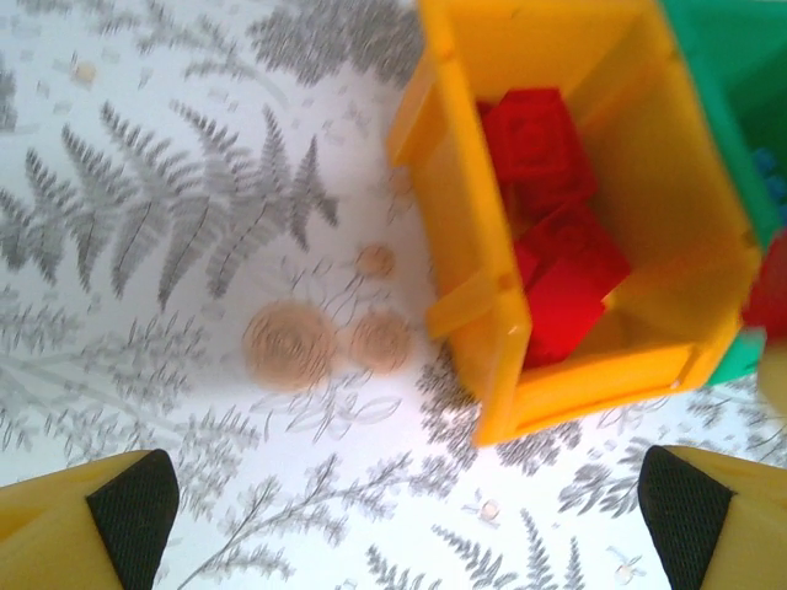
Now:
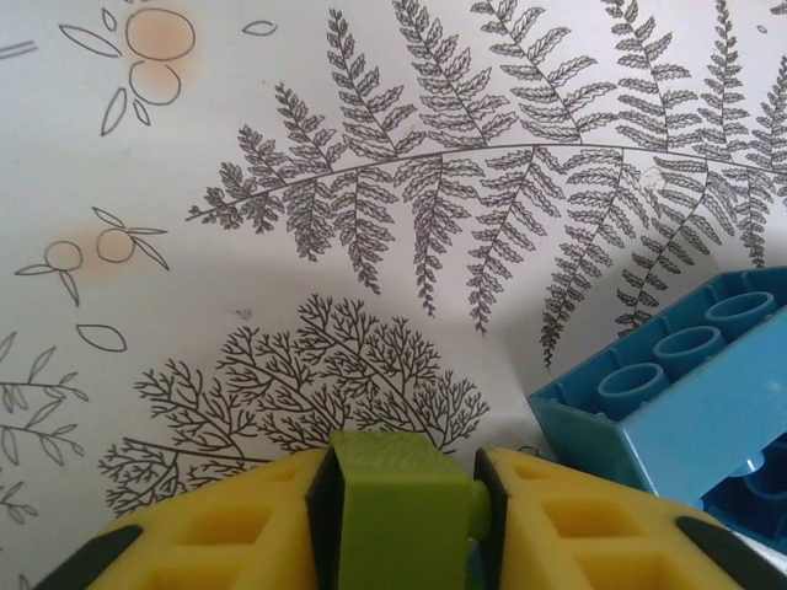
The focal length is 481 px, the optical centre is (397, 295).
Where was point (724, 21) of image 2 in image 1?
[532, 531]
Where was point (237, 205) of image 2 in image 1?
out of view
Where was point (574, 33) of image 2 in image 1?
[444, 581]
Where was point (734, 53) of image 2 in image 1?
[542, 549]
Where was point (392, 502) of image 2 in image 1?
out of view
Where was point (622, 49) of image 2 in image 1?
[474, 578]
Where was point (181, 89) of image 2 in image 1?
out of view
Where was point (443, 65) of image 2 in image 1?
out of view
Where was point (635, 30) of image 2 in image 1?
[479, 562]
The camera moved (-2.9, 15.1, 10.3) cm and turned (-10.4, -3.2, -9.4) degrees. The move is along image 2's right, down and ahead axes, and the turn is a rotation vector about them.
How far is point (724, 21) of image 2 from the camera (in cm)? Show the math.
Same point in image 1: (532, 531)
Lens distortion: small
With the camera's turn undone = (532, 531) rotated by (10.4, 3.2, 9.4) degrees = (519, 453)
Parallax in y = 453 - 21 = 432 px
Pixels from centre = 453 - 295 = 158 px
Depth = (focal length · move down - pixels from centre · move ahead) / parallax = (481 · 15.1 - 158 · 10.3) / 432 = (7263.1 - 1627.4) / 432 = 5635.7 / 432 = 13.0 cm
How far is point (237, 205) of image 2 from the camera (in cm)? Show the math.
Same point in image 1: out of view, so can't triangulate
Estimated depth ≈ 9.7 cm
